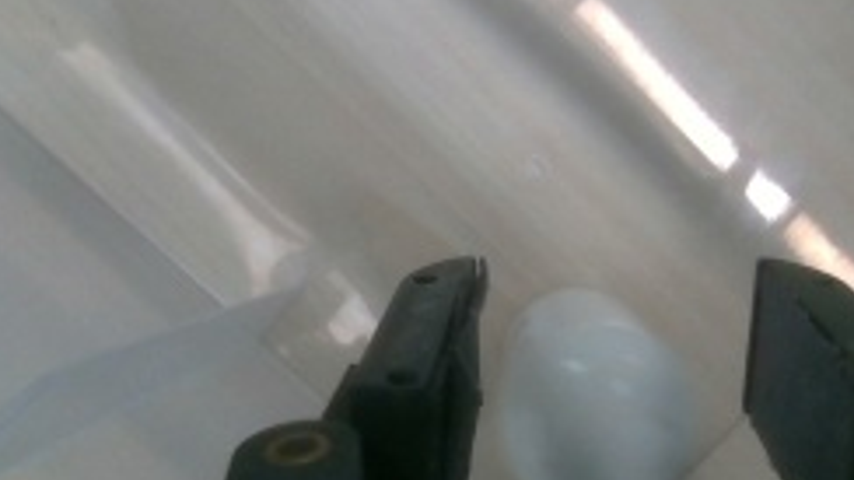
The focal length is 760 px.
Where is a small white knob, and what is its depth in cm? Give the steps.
Pixel: (586, 415)
Endpoints: (508, 355), (684, 470)
Size in pixels = √((684 − 508)² + (470 − 355)²) = 210 px
Physical size ≈ 4.8 cm
Distance from the camera = focal length × physical size / size in pixels = 760 × 4.8 / 210 = 17.4 cm
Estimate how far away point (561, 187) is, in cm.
16.6
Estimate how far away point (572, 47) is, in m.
0.163
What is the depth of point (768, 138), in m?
0.166
